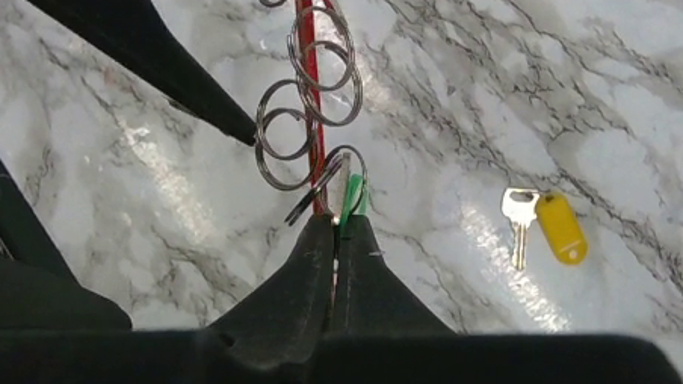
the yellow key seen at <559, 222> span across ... 2.3 centimeters
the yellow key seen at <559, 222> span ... 4.8 centimeters
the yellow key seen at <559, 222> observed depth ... 37.8 centimeters
